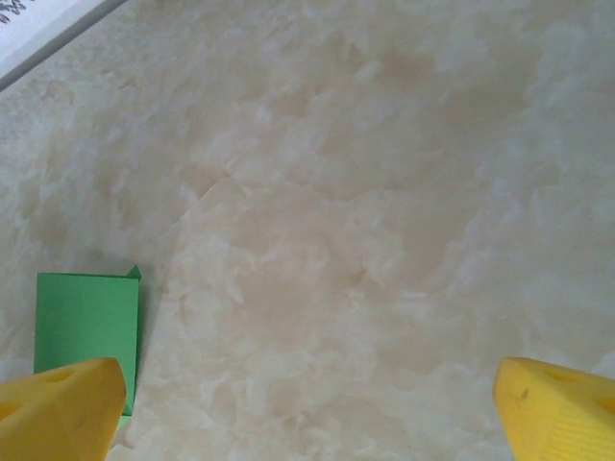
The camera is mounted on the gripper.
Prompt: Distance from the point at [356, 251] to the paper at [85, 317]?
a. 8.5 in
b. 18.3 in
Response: a

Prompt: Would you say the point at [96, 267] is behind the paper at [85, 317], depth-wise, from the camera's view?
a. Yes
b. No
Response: a

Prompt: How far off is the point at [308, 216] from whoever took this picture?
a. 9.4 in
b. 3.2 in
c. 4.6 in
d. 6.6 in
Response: a

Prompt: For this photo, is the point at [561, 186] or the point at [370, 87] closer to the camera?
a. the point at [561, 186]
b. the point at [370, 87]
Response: a

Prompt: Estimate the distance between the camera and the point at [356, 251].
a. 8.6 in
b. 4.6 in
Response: a

